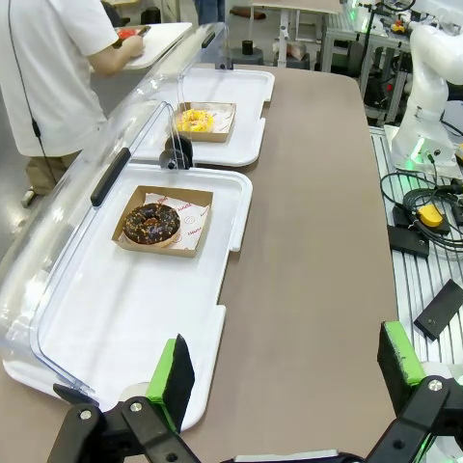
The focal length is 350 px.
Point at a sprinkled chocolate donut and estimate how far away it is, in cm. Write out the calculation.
Location: (151, 224)
Endpoints: (125, 220), (179, 227)
Apparent span = sqrt((179 - 125)**2 + (227 - 220)**2) = 54 px
Actual span ~ 9.0 cm
Distance from the camera = focal length * actual span / apparent span = 350 * 9.0 / 54 = 58.3 cm
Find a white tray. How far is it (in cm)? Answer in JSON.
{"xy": [120, 301], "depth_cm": 48.7}
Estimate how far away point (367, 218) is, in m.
0.613
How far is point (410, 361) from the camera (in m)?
0.099
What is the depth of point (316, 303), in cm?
49.8
